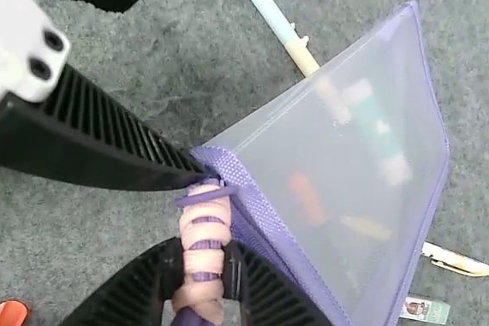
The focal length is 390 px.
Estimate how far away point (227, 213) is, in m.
0.14
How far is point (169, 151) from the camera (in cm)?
12.4
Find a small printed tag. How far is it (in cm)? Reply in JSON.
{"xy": [425, 310], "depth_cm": 28.8}
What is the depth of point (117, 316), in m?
0.09
